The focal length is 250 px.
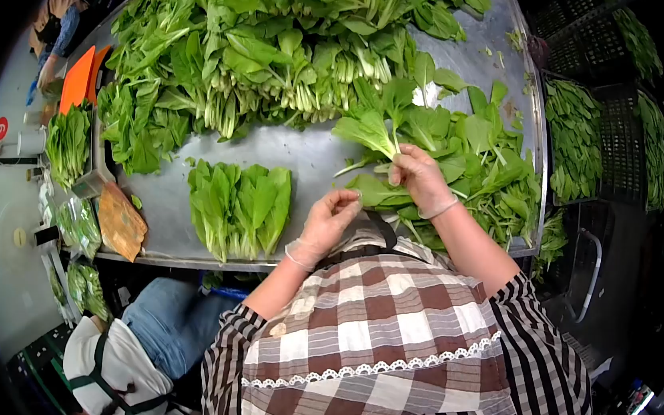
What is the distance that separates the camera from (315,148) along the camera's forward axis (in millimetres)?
520

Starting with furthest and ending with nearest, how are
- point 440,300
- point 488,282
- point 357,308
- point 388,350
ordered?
point 488,282
point 357,308
point 440,300
point 388,350

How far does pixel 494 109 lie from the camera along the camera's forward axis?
0.430 m

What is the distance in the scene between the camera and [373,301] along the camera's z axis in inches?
9.27

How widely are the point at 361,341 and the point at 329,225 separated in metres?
0.215

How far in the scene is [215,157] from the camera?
54.6cm

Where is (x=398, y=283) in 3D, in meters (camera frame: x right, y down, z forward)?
(0.071, 0.081, 0.245)

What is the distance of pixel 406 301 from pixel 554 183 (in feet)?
2.352

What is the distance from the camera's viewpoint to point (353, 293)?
260 mm

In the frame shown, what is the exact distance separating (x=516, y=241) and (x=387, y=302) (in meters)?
0.489

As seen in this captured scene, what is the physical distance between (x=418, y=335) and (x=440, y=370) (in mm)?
41

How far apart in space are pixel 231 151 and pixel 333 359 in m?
0.505

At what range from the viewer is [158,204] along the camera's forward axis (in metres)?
0.578

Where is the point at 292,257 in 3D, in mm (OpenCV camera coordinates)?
(-62, 78, 376)

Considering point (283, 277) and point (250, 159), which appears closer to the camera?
point (283, 277)

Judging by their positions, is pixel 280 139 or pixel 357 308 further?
pixel 280 139

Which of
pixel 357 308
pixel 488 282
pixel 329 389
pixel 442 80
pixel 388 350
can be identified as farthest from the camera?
pixel 442 80

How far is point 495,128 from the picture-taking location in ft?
1.418

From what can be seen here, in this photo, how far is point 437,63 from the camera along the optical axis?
45.3cm

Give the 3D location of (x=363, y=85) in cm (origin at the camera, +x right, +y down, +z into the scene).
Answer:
(5.4, -22.6, 41.2)

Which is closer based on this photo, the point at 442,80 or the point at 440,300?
the point at 440,300

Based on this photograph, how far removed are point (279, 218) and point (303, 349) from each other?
331 millimetres

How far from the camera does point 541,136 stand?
43.1 centimetres
